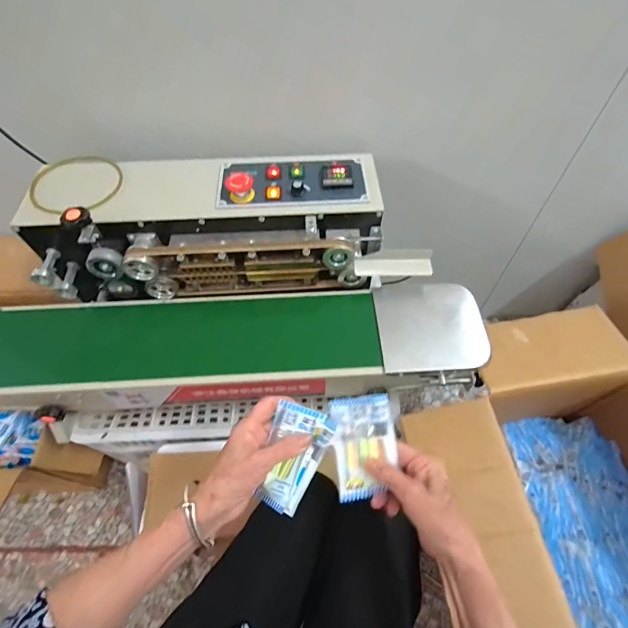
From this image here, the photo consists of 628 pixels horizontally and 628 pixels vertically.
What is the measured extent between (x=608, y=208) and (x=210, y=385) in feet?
2.76

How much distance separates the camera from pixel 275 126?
661 millimetres

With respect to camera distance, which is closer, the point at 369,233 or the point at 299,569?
the point at 299,569

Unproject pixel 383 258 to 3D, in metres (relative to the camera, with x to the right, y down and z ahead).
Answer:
(0.114, -0.089, 0.595)

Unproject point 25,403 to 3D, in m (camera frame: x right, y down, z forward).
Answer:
(-0.426, 0.134, 0.551)

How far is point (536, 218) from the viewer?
77.9cm

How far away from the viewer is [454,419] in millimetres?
495

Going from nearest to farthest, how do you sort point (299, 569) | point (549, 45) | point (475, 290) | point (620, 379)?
point (299, 569) < point (620, 379) < point (549, 45) < point (475, 290)

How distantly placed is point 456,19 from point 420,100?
0.405 feet

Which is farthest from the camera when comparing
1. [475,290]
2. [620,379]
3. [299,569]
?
[475,290]

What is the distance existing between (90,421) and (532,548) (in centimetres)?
70.3

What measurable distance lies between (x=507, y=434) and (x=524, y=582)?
0.29m

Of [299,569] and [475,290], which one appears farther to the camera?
[475,290]

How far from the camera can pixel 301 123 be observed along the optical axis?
67.8 cm

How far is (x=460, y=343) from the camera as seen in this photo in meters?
0.55

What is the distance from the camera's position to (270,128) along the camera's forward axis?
25.98 inches

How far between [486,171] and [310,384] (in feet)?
1.77

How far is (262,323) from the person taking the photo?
78.6 cm

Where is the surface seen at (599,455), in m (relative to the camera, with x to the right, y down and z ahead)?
(0.487, 0.243, 0.603)

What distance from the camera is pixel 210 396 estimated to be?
0.56m

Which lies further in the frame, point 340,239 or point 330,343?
point 330,343

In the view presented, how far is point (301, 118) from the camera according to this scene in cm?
67.3

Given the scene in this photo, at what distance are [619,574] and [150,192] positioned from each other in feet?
3.07
